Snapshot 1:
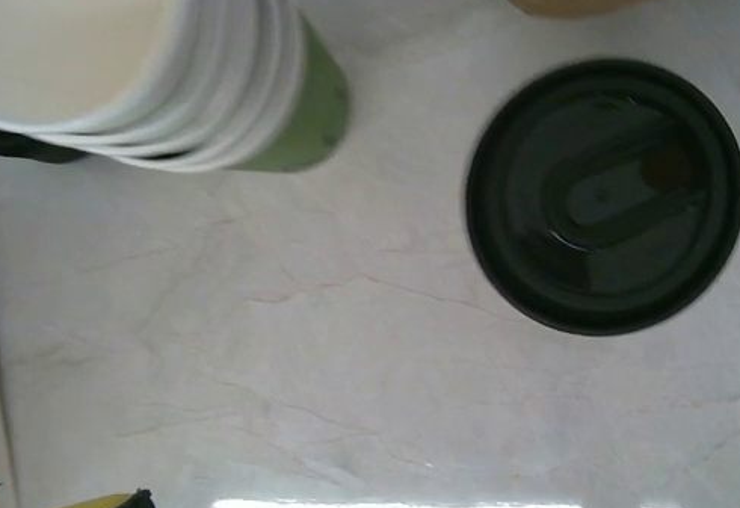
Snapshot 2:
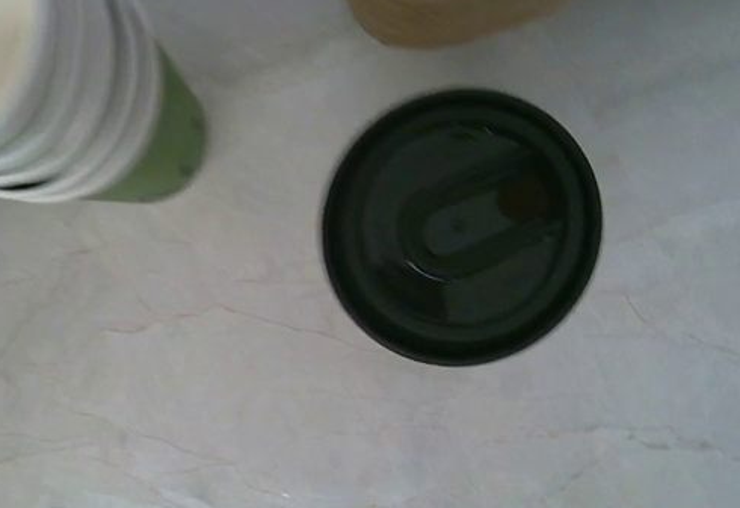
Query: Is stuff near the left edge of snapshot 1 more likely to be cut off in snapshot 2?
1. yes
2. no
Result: 1
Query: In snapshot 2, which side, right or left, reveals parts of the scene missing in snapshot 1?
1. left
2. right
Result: 2
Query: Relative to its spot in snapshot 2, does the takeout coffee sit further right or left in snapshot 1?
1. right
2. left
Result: 1
